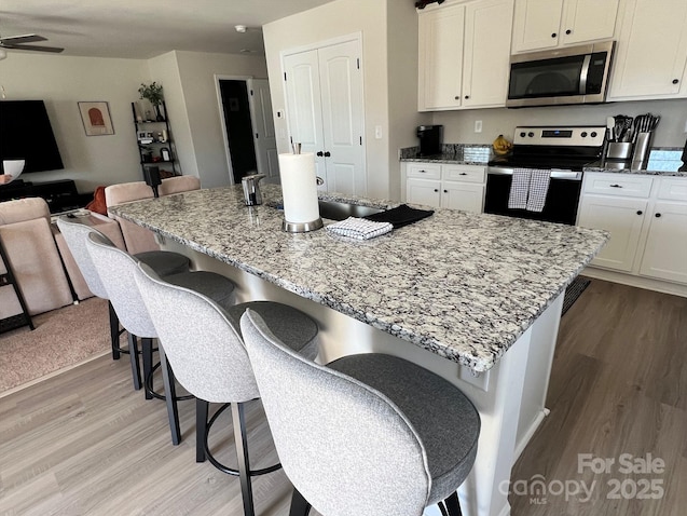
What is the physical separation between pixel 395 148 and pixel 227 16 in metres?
2.11

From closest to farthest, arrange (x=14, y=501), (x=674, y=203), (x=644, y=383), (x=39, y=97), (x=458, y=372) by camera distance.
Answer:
(x=458, y=372) < (x=14, y=501) < (x=644, y=383) < (x=674, y=203) < (x=39, y=97)

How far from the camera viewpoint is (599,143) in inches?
121

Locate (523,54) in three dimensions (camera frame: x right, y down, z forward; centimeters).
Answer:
(151, -170, 315)

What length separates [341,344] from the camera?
1390mm

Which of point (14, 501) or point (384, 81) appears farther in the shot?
point (384, 81)

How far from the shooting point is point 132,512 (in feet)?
4.70

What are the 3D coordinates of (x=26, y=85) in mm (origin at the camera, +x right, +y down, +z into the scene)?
(-4217, -2286, 5015)

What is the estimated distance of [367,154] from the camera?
383cm

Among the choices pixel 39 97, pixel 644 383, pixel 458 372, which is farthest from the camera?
pixel 39 97

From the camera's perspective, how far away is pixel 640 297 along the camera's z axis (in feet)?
9.13

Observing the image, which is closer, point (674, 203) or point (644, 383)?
point (644, 383)

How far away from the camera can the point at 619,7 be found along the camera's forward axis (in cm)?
266

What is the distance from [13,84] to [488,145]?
599 cm

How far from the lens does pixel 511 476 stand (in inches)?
58.3

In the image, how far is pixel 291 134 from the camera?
4533 mm

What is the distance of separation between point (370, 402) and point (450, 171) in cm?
335

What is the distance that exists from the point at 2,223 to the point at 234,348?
276 cm

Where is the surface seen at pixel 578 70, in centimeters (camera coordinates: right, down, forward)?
(181, -144, 289)

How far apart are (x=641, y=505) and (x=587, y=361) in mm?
874

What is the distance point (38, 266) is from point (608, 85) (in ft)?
14.9

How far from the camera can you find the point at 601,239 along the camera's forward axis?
4.07ft
